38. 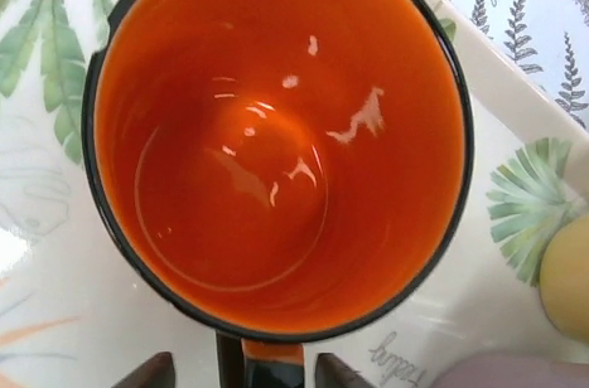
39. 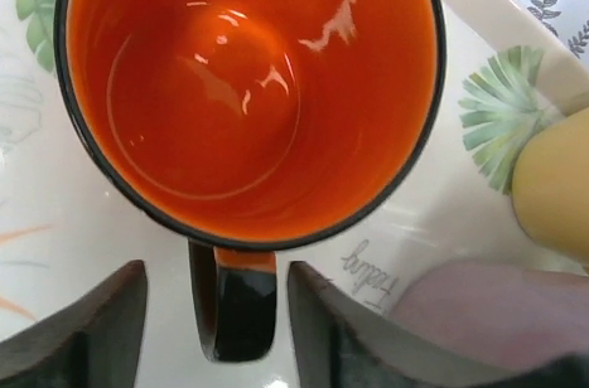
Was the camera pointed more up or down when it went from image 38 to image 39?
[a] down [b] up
a

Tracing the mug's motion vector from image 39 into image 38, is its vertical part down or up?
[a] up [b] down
b

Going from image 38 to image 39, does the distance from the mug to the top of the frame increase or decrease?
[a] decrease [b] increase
a

